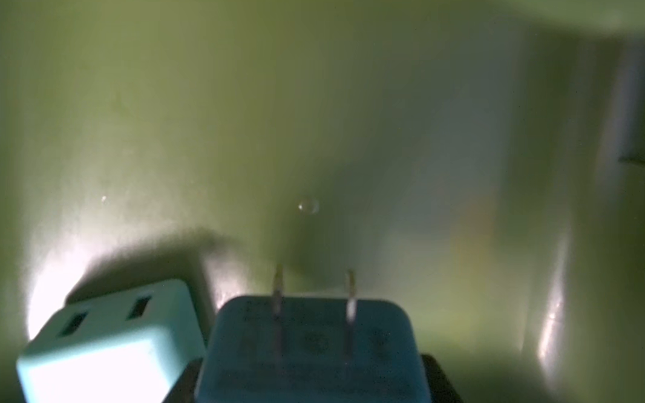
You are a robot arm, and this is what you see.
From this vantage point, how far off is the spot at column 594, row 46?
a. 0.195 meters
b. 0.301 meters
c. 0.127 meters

c. 0.127 meters

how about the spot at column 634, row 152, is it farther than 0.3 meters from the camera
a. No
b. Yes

a. No

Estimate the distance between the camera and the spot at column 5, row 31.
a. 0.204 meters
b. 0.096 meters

b. 0.096 meters

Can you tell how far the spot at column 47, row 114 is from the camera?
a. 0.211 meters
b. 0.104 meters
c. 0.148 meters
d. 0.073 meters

b. 0.104 meters

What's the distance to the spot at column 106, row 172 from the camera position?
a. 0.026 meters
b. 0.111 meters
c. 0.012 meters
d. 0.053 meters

b. 0.111 meters

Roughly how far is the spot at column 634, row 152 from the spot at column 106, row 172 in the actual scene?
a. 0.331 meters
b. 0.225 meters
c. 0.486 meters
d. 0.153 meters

d. 0.153 meters

